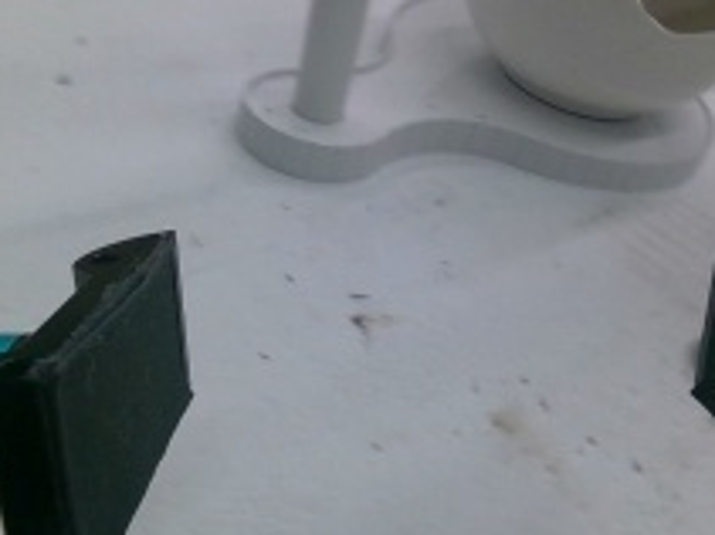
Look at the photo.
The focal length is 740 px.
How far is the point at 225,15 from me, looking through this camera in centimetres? 35.9
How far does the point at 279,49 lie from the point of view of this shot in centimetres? 34.5
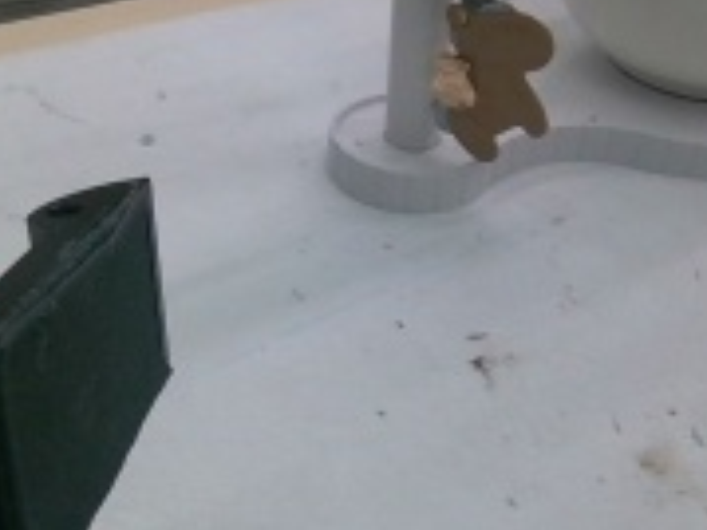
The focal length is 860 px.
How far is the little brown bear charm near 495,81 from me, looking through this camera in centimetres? 26.8
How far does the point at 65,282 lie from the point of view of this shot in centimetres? 8.0
